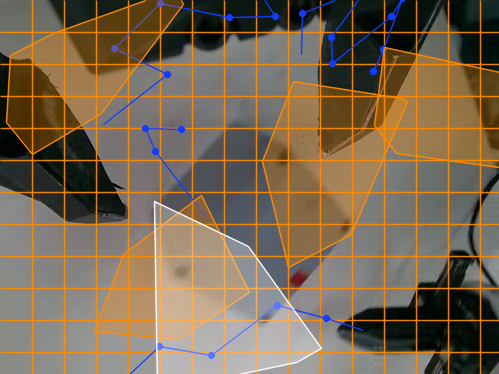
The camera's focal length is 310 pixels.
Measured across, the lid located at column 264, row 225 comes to 9 cm.
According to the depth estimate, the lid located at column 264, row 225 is 14 cm from the camera.
